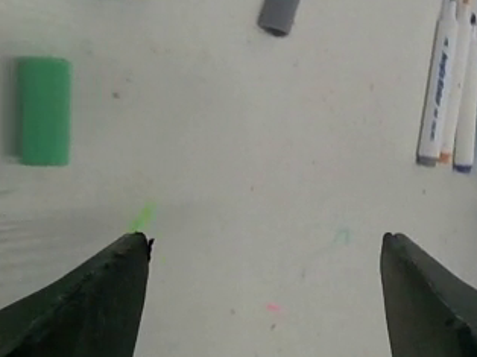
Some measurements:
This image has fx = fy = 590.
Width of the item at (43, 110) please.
1.4 centimetres
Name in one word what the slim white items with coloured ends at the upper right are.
Markers
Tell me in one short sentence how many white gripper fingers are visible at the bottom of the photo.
Two gripper fingers are visible, but they are black, not white.
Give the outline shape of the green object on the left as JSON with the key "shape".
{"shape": "rectangle"}
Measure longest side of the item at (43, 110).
3.0 centimetres
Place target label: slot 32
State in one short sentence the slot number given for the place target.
The place target is slot 32.
